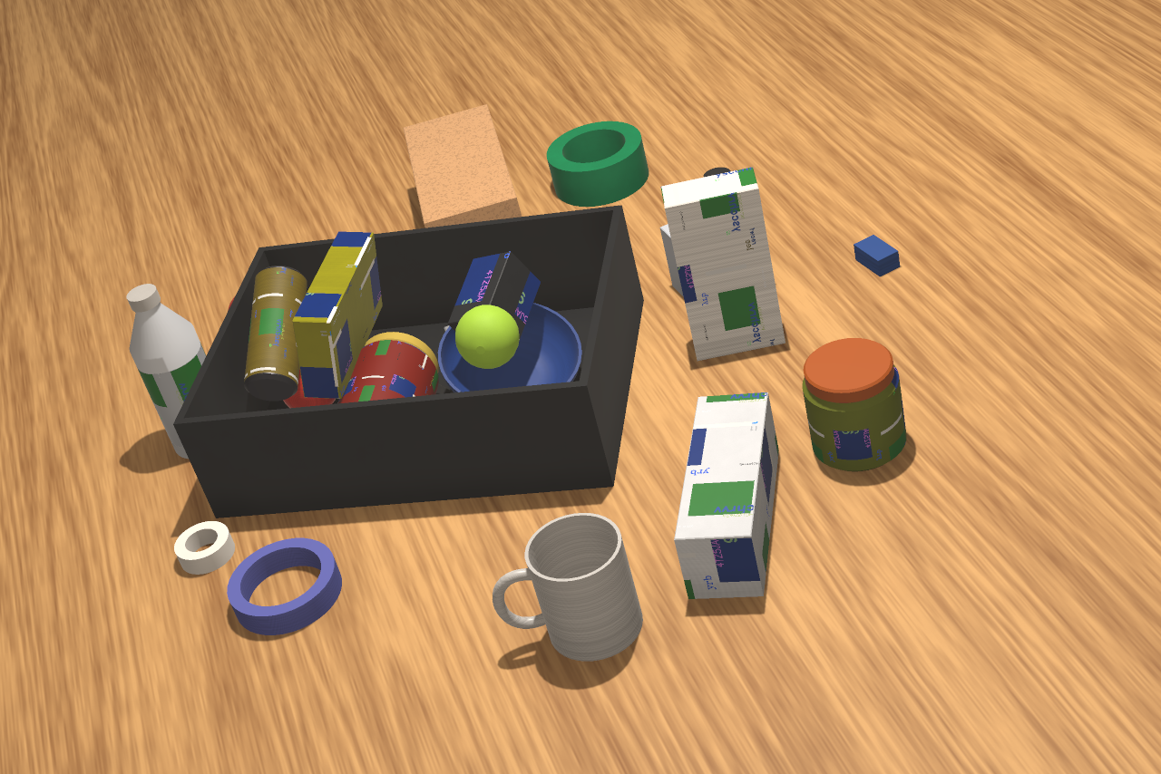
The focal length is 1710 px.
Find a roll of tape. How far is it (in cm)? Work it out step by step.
Position in the image: (598, 163)
Endpoints: (552, 175), (644, 152)
Span in pixels = sqrt((644 - 552)^2 + (175 - 152)^2) = 95 px
Actual span ≈ 11.1 cm
Distance from the camera = focal length * actual span / span in pixels = 1710 * 11.1 / 95 = 199.8 cm
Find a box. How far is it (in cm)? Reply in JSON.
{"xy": [337, 314], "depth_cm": 160.8}
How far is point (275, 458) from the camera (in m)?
1.616
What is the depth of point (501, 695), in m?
1.406
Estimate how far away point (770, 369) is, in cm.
167.7
